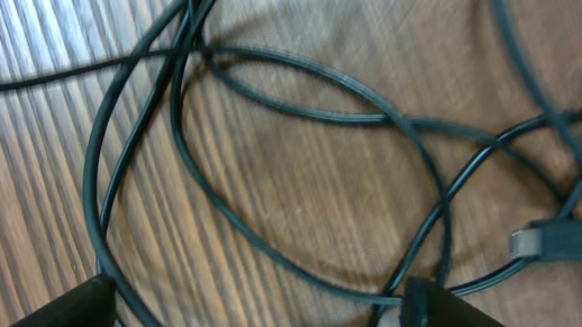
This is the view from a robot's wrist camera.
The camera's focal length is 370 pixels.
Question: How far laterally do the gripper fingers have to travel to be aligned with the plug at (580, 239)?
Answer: Right: 0.103 meters.

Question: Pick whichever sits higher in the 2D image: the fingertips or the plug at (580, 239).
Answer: The plug at (580, 239).

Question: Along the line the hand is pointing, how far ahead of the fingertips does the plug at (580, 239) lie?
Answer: 0.025 meters.

